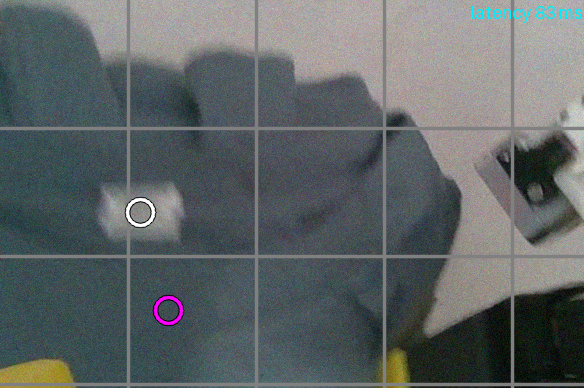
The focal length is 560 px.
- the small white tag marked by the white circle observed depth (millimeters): 243
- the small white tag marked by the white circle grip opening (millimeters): 35
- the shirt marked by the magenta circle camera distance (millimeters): 232
